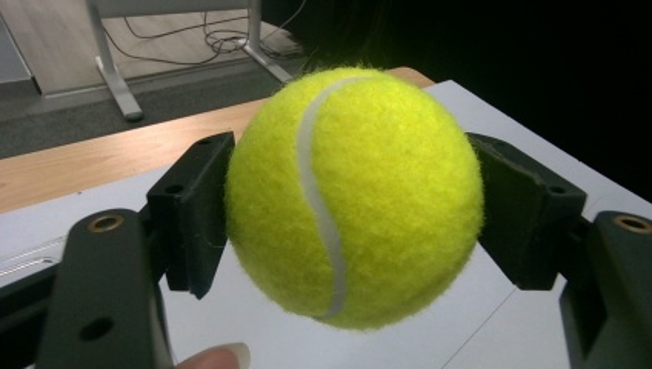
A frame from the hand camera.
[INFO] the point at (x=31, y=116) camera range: 1.362 m
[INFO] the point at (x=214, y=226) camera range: 0.089 m
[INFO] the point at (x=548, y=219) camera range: 0.078 m
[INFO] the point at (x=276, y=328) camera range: 0.249 m
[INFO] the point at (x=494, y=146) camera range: 0.099 m
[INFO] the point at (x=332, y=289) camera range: 0.078 m
